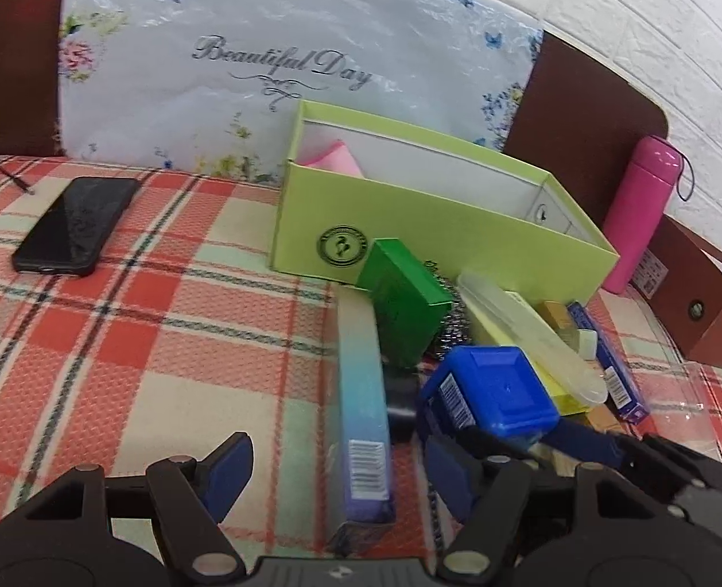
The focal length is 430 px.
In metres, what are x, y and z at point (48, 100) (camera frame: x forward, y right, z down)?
(0.349, -0.344, -0.229)

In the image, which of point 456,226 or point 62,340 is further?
point 456,226

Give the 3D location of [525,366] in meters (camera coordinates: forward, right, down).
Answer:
(0.218, 0.090, 0.038)

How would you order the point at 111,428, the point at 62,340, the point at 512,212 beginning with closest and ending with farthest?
the point at 111,428, the point at 62,340, the point at 512,212

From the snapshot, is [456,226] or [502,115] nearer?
[456,226]

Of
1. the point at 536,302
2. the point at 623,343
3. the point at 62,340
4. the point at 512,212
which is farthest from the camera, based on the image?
the point at 512,212

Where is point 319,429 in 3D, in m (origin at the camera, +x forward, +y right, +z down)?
(0.221, -0.022, 0.073)

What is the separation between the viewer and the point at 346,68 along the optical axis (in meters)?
0.375

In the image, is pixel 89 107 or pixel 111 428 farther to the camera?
pixel 89 107

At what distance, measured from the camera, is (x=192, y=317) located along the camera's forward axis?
0.257m

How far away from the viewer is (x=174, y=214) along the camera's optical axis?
33.7 cm

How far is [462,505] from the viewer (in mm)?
101

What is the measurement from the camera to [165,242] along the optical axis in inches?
11.99

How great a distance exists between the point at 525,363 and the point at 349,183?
0.502 feet

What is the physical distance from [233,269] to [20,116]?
1.206ft

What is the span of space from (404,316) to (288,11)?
1.009 feet

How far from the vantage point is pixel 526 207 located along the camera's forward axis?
0.461m

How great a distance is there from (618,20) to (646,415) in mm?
427

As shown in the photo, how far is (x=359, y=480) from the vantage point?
0.162 meters

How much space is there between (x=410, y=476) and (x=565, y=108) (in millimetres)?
410

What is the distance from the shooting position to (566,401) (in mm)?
235

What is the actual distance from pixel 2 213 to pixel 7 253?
0.073 meters

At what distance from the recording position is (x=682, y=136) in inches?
16.95
